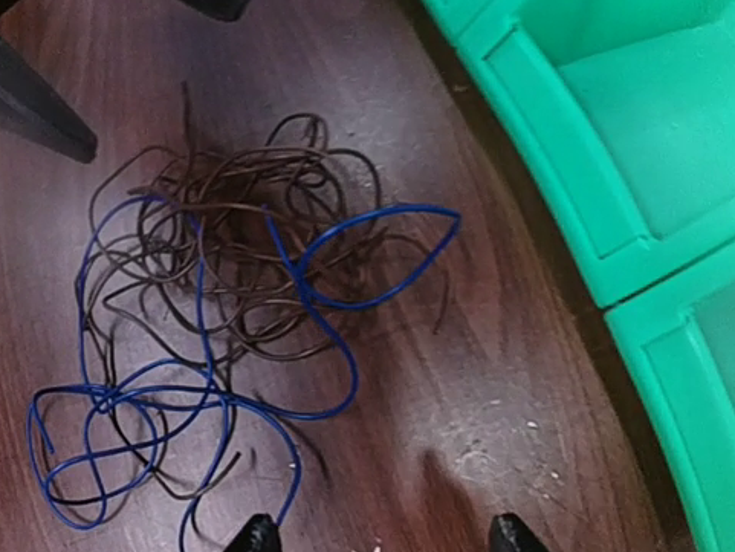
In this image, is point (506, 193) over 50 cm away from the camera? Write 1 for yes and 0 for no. 0
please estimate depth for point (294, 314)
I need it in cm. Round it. It's roughly 20 cm from the lens.
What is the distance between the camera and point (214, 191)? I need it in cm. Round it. Looks like 22 cm.
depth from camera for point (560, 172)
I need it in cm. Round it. Point (560, 172) sits about 17 cm away.
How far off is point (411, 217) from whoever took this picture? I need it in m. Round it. Approximately 0.21 m.
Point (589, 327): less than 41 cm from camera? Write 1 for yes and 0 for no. 1
